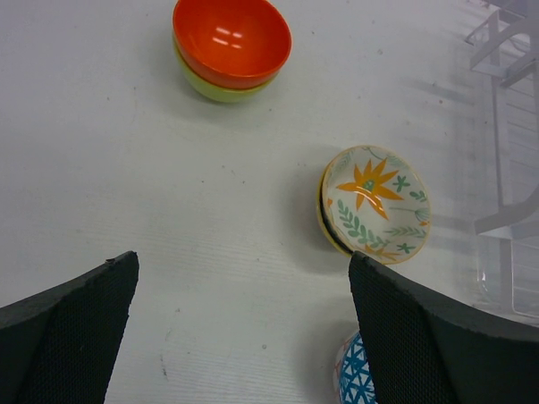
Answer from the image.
The lime-green bowl at 220,94 sits 24.0 cm from the gripper's fingertips.
The left/right gap between the gripper fingers and the orange bowl at 236,42 measures 1.3 cm to the left.
The depth at the orange bowl at 236,42 is 36.0 cm.
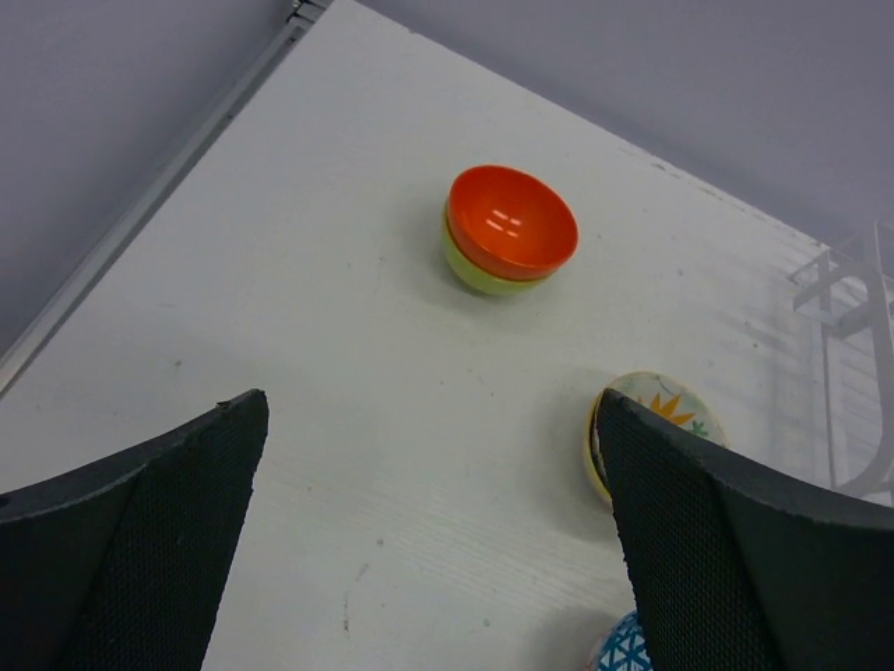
The orange bowl at 513,227 sits 35.7 cm from the gripper's fingertips.
The left/right gap between the gripper fingers and the lime-green bowl at 492,285 measures 4.0 cm to the right.
The depth at the lime-green bowl at 492,285 is 44.6 cm.
